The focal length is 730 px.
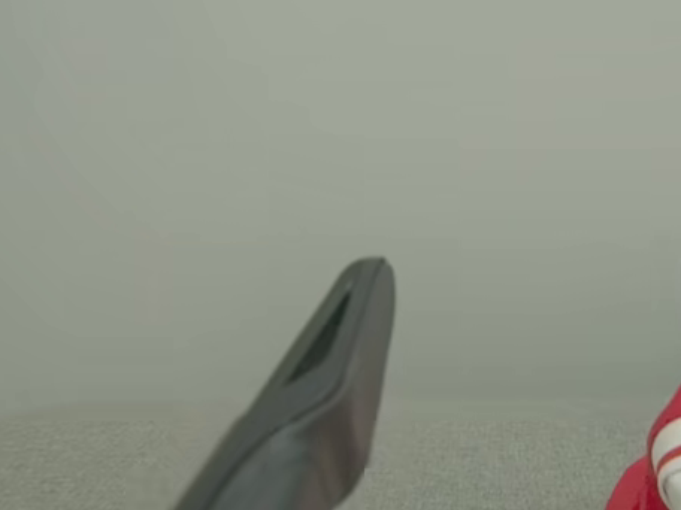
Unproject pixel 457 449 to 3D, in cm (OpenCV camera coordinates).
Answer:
(6.0, 10.2, 38.3)

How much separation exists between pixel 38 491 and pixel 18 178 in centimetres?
45.3

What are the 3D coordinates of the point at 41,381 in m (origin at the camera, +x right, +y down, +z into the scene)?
(-0.295, 0.129, 0.864)

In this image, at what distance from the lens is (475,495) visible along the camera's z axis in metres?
0.343

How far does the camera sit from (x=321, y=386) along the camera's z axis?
3.31 inches

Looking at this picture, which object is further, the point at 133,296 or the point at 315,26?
the point at 133,296

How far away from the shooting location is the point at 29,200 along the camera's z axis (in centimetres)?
79.0

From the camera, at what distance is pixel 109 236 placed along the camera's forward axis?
78.8cm

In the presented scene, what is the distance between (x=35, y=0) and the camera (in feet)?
2.367

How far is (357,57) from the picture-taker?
2.225 feet

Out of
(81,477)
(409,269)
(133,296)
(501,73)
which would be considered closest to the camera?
(81,477)

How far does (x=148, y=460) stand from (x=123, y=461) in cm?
1.3

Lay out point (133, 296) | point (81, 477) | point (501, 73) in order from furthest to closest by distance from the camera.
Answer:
point (133, 296) → point (501, 73) → point (81, 477)

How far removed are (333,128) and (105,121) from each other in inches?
8.13

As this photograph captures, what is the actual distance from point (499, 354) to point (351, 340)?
2.248 ft

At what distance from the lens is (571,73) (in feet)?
2.097

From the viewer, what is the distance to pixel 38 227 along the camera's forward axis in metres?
0.799

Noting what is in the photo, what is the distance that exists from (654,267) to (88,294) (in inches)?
22.07

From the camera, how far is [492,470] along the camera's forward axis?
14.31 inches

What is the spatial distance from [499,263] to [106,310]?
0.393 metres

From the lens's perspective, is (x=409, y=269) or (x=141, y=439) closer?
(x=141, y=439)

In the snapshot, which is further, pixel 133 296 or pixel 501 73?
pixel 133 296

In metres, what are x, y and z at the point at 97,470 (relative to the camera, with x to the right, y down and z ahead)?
(-0.114, 0.106, 0.408)
